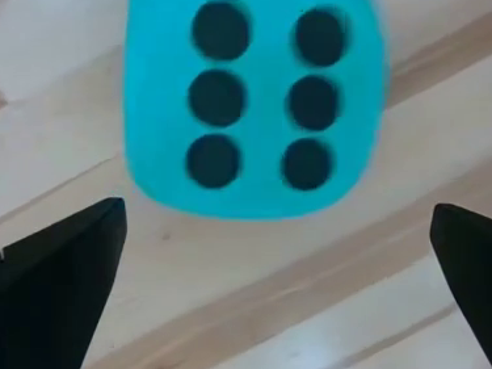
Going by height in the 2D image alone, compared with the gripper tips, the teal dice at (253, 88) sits higher.
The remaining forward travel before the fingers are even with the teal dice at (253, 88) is 0.03 m.
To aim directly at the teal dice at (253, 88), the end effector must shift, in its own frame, up.
